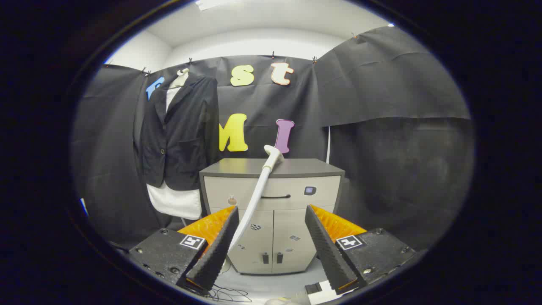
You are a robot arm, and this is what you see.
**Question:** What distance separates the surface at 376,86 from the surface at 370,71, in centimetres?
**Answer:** 11.7

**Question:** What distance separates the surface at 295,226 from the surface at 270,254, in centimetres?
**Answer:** 22.6

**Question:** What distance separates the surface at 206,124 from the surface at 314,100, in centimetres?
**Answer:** 86.9

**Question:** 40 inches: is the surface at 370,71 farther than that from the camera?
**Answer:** no

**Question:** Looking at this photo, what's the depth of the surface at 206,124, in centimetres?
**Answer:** 50.5

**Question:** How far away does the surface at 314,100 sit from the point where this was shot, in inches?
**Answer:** 39.5

